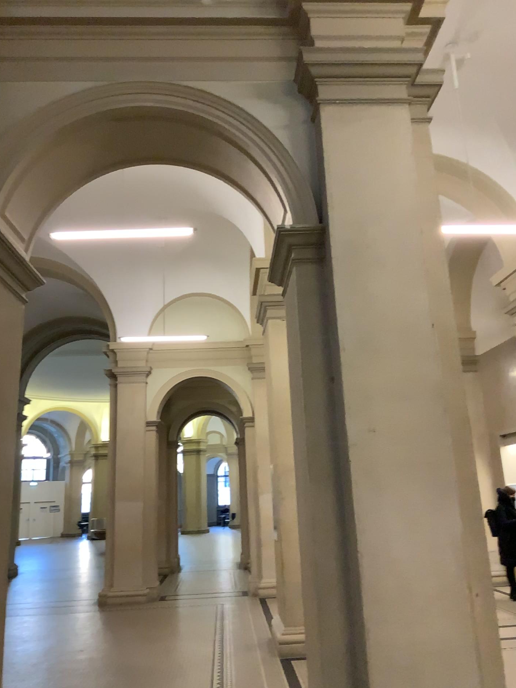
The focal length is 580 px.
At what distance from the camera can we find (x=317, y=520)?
10.1 feet

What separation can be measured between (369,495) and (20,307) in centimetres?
247

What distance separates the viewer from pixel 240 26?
145 inches

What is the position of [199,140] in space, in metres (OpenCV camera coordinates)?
(-0.38, -1.34, 3.80)

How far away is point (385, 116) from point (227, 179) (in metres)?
1.17

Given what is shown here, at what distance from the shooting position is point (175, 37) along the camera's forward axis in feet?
12.0

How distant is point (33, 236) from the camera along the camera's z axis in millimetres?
3951

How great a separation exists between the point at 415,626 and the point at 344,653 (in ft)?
1.31

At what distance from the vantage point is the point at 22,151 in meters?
3.44

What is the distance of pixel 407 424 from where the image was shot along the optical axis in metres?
2.95

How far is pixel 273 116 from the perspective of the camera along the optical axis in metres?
3.59

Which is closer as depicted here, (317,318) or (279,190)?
(317,318)

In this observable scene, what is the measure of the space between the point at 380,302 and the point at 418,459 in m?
0.84

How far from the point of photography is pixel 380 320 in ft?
10.1

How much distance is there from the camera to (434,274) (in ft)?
10.8

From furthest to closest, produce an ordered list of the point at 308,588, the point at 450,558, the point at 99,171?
the point at 99,171 → the point at 308,588 → the point at 450,558

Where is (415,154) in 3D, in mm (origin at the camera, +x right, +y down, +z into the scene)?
(919, -1106, 3374)

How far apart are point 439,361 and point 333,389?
1.91 ft

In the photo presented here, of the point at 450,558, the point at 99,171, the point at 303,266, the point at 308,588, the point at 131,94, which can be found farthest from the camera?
the point at 99,171

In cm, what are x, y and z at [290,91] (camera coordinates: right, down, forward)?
(20, -160, 366)

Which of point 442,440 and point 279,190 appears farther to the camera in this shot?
point 279,190

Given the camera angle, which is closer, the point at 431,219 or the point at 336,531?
the point at 336,531

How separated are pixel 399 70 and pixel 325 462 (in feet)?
7.68
